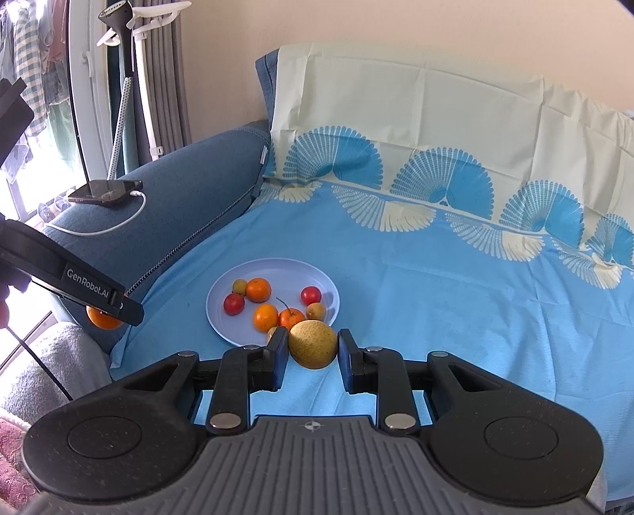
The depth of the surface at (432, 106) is 0.602 metres.
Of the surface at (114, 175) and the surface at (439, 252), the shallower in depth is the surface at (439, 252).
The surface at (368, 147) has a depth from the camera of 0.691 metres.
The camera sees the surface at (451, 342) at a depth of 0.390 metres.
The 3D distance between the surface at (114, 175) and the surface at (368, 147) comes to 0.750 metres.
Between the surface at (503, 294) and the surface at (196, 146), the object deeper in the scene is the surface at (196, 146).
